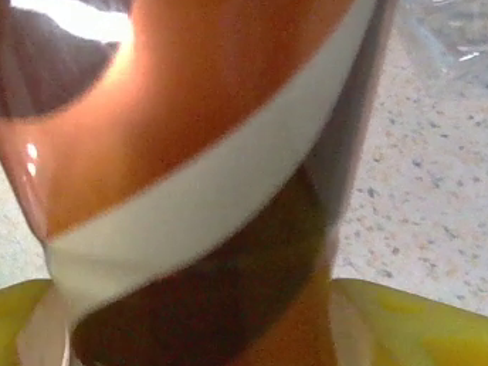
### I need the offset from my fingertips to the red-labelled bottle along my own left/right, up/down and forward/back axes. Use mm. A rough figure will do.
3 mm left, 57 mm up and 17 mm back

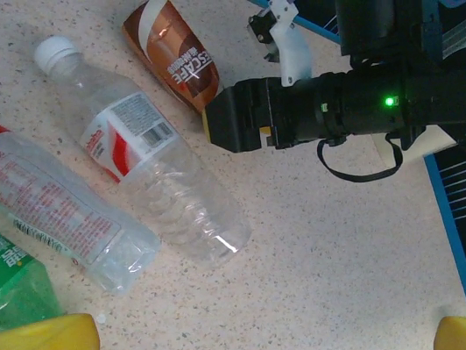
### I need the offset from my fingertips to the brown bottle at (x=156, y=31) along my own left/right, up/down and forward/back axes. Use mm. A rough figure will do.
103 mm left, 78 mm up and 286 mm forward

